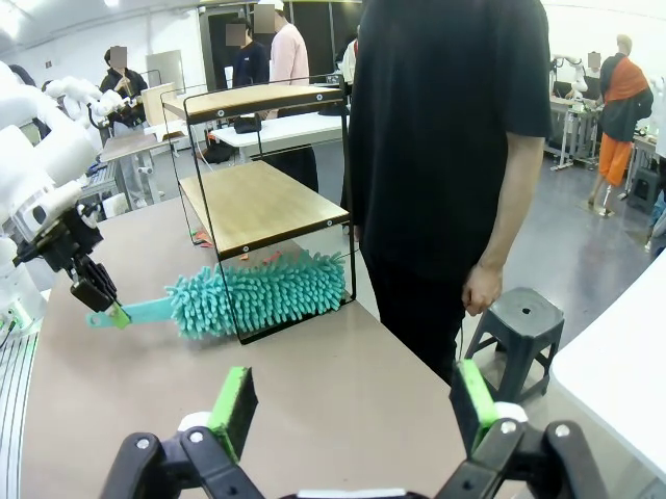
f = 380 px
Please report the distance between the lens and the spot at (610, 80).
about 205 centimetres
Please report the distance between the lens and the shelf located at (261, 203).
about 62 centimetres
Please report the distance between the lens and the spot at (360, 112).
about 70 centimetres
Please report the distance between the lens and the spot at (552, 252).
about 222 centimetres
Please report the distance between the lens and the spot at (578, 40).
about 395 centimetres
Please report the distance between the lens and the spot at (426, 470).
about 36 centimetres
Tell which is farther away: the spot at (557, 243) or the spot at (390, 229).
the spot at (557, 243)
